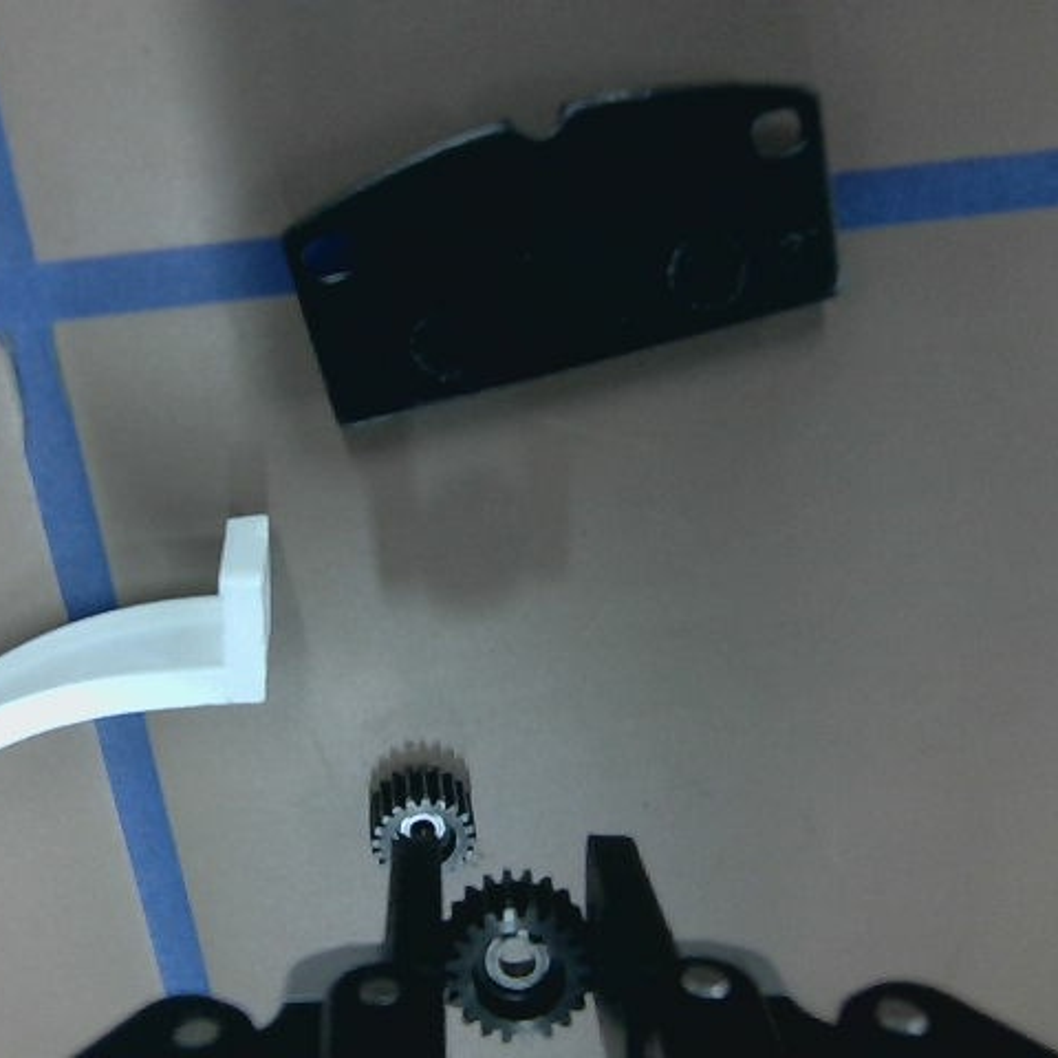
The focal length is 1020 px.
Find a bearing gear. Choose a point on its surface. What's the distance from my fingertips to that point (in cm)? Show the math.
Where the fingertips would meet: pixel (512, 899), depth ≈ 16.0 cm
Bearing gear: pixel (411, 799), depth ≈ 20.5 cm
Ahead = object depth − fingertip depth = 20.5 − 16.0 = 4.5 cm
Right of the fingertips ≈ -1.7 cm
Down from the fingertips ≈ -0.4 cm
Straight-line distance = √(ahead² + right² + down²) = √(4.5² + (-1.7)² + (-0.4)²) = 4.8 cm
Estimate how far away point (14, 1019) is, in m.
0.23
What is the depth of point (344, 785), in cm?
21.2
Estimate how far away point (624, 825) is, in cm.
22.0
